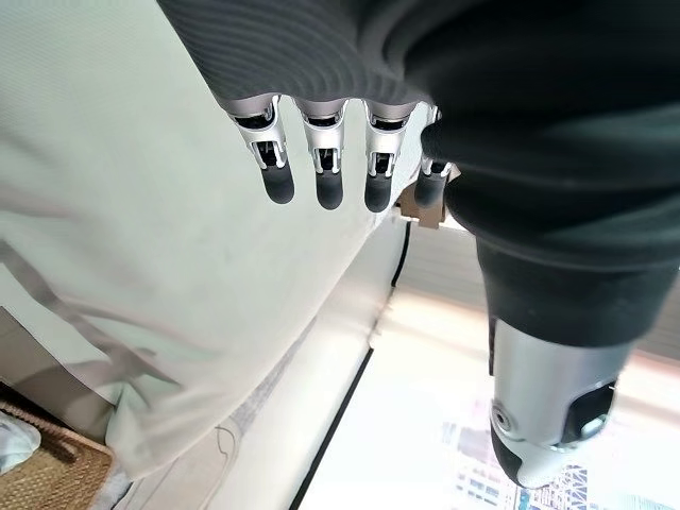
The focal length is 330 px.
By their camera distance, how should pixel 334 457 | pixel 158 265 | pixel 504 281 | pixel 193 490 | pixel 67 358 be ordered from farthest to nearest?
pixel 334 457, pixel 193 490, pixel 67 358, pixel 158 265, pixel 504 281

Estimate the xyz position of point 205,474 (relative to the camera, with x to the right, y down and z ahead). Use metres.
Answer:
(-0.516, 0.675, 1.159)

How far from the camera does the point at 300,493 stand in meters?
1.988

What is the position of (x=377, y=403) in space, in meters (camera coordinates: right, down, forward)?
(0.161, 0.853, 2.302)

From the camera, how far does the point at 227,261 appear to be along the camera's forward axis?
395 mm

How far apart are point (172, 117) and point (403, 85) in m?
0.265

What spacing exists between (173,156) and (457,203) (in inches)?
11.79

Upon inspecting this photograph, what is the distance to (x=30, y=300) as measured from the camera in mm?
374

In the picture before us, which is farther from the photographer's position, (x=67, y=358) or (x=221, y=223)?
(x=67, y=358)

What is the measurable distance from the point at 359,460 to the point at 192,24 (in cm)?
234.3

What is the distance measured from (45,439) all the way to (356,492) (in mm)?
1855

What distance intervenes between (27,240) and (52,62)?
0.178m

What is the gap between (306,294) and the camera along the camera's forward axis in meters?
0.567

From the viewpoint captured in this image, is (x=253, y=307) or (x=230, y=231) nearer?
(x=230, y=231)

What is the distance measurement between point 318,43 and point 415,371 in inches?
98.70

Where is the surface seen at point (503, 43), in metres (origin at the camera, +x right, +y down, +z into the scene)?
(0.019, -0.031, 0.044)

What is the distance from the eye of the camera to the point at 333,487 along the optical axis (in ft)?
6.576

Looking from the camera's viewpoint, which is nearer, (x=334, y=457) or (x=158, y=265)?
(x=158, y=265)

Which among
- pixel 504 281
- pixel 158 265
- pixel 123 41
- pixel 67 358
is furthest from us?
pixel 67 358

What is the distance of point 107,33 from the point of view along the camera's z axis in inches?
8.73

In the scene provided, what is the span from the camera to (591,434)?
7.2cm

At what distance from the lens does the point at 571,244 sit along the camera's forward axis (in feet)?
0.165

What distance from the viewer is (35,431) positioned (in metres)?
0.476
